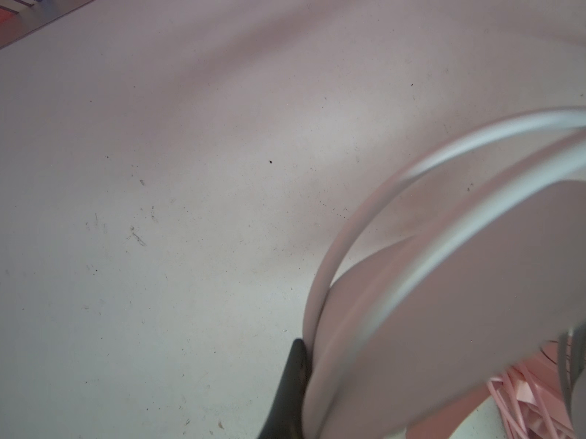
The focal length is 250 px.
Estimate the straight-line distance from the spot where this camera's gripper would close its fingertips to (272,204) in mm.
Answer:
164

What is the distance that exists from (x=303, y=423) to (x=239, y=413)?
253mm

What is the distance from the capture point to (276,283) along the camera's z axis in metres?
0.249

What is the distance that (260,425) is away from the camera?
0.261 meters

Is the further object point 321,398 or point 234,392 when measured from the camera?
point 234,392

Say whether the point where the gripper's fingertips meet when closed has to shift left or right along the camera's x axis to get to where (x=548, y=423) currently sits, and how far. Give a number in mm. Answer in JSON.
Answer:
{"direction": "right", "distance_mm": 166}

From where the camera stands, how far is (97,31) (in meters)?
0.249

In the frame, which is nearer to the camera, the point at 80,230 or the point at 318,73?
the point at 318,73

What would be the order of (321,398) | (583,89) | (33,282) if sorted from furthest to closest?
(33,282) → (583,89) → (321,398)

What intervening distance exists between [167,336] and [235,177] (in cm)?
16.6

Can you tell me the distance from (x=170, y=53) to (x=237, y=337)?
27.0 centimetres

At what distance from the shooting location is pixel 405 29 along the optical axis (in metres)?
0.222

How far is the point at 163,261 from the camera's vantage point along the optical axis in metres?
0.258

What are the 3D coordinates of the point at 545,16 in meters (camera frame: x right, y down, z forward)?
(0.237, -0.178, 0.210)

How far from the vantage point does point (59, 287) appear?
269 millimetres

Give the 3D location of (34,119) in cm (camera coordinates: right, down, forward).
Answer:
(-25.3, -9.3, 26.0)

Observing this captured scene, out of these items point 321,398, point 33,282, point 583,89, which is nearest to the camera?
point 321,398

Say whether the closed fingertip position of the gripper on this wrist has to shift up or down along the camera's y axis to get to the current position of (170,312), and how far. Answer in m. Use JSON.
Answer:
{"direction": "down", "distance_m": 0.038}

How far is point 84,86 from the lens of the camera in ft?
0.831

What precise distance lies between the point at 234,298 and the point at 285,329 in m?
0.059

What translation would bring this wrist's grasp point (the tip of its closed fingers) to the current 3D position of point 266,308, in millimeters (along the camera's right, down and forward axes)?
(-32, 35, 157)

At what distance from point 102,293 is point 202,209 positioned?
131 millimetres

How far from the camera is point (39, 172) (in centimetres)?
26.3

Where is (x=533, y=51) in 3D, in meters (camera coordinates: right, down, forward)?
(0.227, -0.148, 0.213)

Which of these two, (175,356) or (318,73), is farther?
(175,356)

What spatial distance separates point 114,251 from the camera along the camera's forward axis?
0.262m
